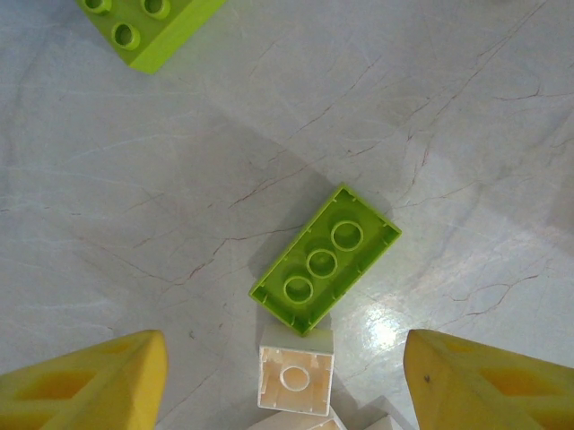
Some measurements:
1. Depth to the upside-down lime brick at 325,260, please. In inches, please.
Approx. 5.9 in
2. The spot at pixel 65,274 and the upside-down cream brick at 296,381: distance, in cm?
Approx. 12.8 cm
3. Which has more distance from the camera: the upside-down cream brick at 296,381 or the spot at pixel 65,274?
The spot at pixel 65,274
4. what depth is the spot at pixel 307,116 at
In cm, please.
Approx. 14.8 cm
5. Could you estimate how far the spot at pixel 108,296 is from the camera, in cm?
Approx. 17.9 cm
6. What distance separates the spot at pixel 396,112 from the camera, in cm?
Approx. 14.3 cm
